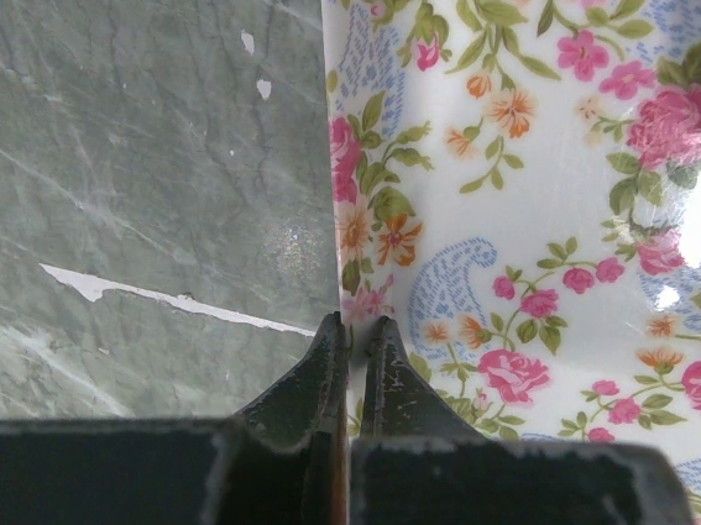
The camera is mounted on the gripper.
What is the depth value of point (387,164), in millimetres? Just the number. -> 129
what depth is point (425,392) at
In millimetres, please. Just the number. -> 91
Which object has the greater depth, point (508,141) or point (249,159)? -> point (249,159)
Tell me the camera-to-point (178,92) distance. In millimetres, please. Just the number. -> 137
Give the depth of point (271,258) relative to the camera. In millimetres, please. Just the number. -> 154
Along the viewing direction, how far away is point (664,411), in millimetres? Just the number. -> 141
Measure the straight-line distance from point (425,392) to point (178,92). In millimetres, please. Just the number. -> 98
